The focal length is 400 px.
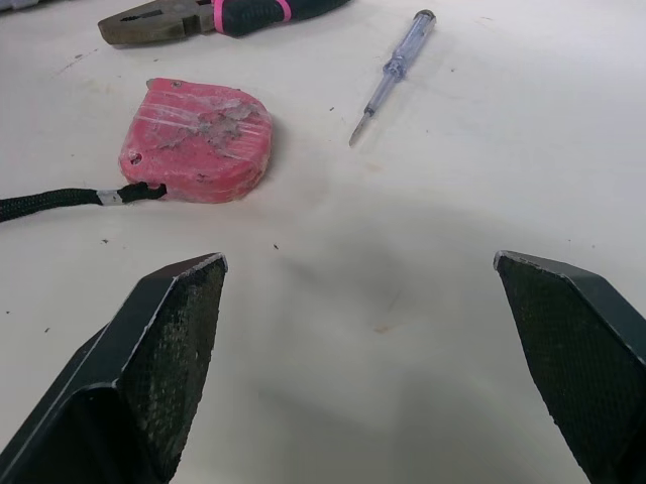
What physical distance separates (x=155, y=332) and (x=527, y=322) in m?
0.077

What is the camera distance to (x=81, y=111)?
185mm

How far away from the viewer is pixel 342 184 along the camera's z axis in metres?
0.175

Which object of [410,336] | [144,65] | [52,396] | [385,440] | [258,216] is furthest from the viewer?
[144,65]

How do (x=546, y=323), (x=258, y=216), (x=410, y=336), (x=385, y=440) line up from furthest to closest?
(x=258, y=216) > (x=410, y=336) > (x=385, y=440) > (x=546, y=323)

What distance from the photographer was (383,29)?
24.3 cm

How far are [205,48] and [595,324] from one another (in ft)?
0.730

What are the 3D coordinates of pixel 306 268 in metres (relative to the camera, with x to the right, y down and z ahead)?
(-0.007, 0.011, 0.149)

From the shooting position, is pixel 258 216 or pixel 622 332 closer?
pixel 622 332

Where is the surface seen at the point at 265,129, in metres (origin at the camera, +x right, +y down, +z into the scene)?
(-0.026, -0.048, 0.176)

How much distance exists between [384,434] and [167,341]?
0.077m

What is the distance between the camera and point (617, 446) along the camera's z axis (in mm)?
61

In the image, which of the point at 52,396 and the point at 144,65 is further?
the point at 144,65

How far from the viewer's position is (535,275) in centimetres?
8.5

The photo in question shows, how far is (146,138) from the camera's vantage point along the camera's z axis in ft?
0.534

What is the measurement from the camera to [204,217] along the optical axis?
0.524ft

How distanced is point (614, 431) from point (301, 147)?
15.4cm

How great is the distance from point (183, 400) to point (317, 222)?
10.0 cm

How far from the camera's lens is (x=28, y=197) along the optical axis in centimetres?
15.3

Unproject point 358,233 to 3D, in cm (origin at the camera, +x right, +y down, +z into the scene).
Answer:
(1.4, -0.2, 16.0)

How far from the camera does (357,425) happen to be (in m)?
0.118

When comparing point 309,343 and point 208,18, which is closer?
point 309,343

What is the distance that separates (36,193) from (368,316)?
0.456 feet
